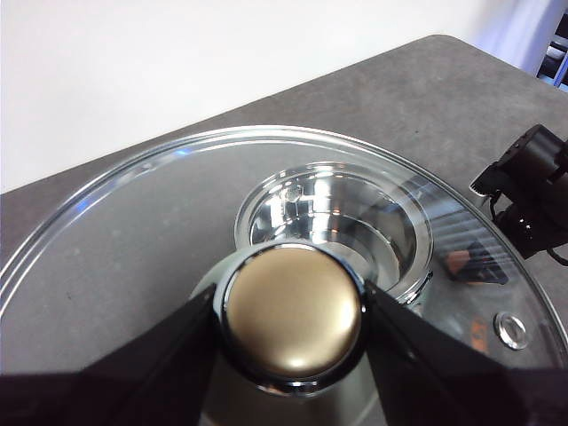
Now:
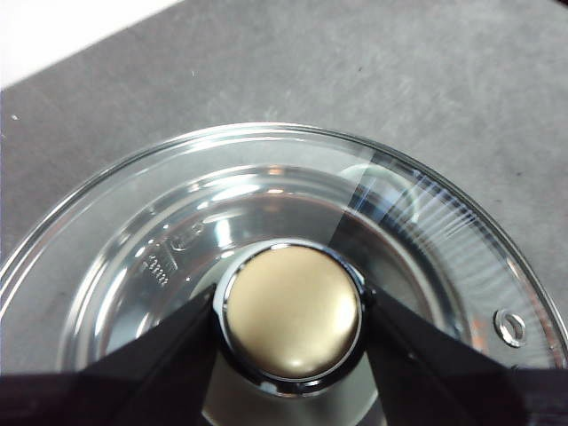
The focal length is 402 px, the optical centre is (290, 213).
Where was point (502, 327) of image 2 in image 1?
moved
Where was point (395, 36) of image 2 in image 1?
[446, 114]
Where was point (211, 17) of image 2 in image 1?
[321, 94]
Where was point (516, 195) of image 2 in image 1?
hidden
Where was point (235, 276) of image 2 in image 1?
moved
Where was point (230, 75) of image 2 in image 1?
[328, 128]
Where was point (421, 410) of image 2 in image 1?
on the gripper
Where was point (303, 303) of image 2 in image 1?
moved
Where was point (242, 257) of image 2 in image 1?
moved
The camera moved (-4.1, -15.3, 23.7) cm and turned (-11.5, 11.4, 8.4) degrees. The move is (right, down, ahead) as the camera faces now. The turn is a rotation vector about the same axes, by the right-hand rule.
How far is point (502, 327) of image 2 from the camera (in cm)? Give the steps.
Match in image 1: it moved, so can't triangulate
Depth ≈ 19.1 cm
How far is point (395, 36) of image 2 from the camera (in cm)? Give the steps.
Match in image 1: (446, 114)
Lens distortion: small
Without the rotation = (446, 114) rotated by (11.5, -11.4, -8.4) degrees = (346, 14)
Disparity in x = 346 − 395 = -49 px
Pixels from centre = 346 − 290 = 56 px
Depth = (focal length × move right − pixels from centre × move ahead) ÷ disparity = (402 × (-4.1) − 56 × 23.7) ÷ (-49) = (-1648.2 − 1327.2) ÷ (-49) = -2975.4 ÷ (-49) = 60.7 cm
